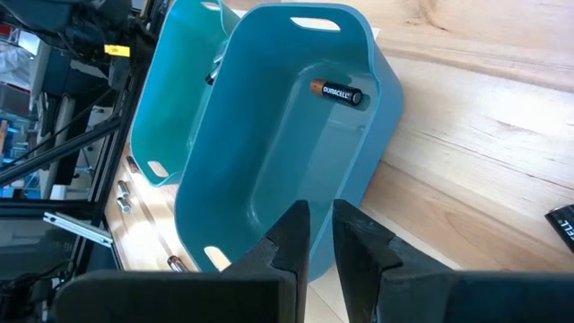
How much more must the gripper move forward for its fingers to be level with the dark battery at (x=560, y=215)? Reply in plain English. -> The axial distance from the jaws to the dark battery at (x=560, y=215) is 2.6 centimeters.
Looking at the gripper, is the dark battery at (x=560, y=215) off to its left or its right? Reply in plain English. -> Relative to the end effector, the dark battery at (x=560, y=215) falls on the right.
